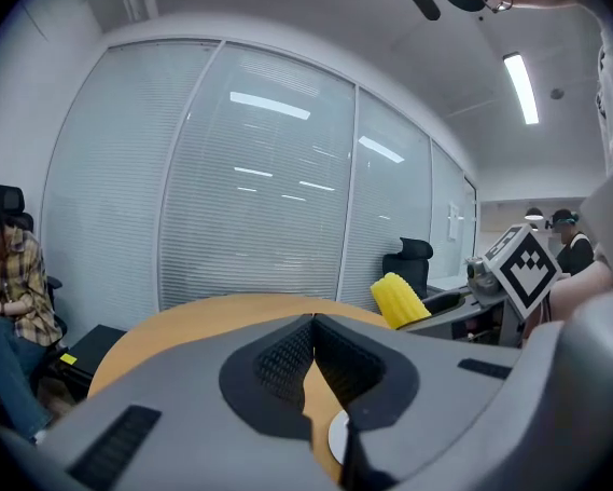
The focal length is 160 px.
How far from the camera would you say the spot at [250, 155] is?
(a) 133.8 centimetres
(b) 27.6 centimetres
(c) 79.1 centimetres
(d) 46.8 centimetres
(c) 79.1 centimetres
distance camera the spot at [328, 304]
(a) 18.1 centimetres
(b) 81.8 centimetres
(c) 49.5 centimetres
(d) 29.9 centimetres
(b) 81.8 centimetres
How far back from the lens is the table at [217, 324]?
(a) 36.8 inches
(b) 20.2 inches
(b) 20.2 inches
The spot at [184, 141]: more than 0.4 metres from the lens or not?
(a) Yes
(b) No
(a) Yes
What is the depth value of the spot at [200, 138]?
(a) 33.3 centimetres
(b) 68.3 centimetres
(b) 68.3 centimetres
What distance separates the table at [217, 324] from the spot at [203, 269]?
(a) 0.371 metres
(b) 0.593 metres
(a) 0.371 metres
